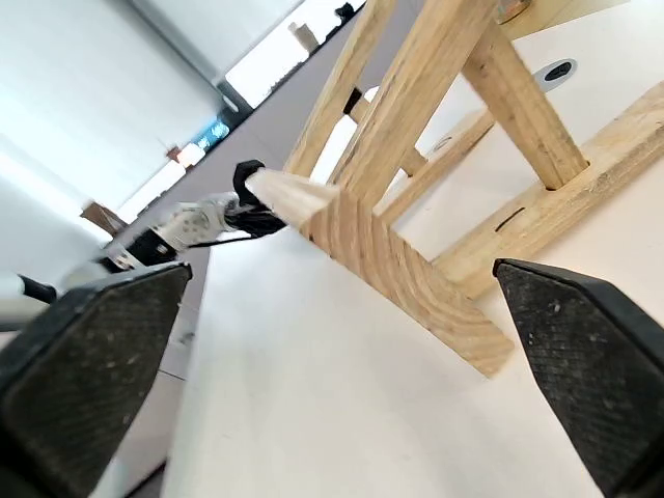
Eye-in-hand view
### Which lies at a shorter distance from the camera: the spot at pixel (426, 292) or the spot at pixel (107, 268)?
the spot at pixel (426, 292)

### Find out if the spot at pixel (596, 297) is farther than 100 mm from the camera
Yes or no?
no

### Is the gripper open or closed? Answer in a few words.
It's open.

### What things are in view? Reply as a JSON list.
["wooden frame", "wooden board", "white table", "black gripper fingers", "another robot arm"]

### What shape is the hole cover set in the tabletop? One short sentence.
It is round.

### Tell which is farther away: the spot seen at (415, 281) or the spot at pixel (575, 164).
the spot at pixel (575, 164)

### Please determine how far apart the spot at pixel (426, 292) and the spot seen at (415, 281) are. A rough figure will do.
9 mm

